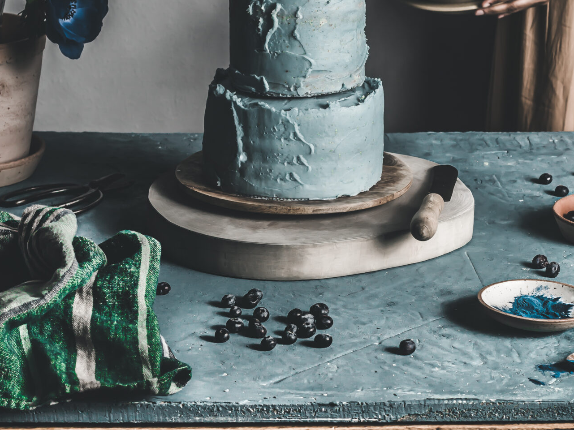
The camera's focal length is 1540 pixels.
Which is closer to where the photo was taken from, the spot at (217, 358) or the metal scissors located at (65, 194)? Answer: Should be the spot at (217, 358).
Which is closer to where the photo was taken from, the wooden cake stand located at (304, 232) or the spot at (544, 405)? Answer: Should be the spot at (544, 405).
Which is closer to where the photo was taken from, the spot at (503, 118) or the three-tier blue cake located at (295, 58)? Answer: Should be the three-tier blue cake located at (295, 58).
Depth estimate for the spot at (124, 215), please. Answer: Its depth is about 156.6 centimeters.
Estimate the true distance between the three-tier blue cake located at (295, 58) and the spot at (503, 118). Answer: Around 92.5 centimeters, point to point.
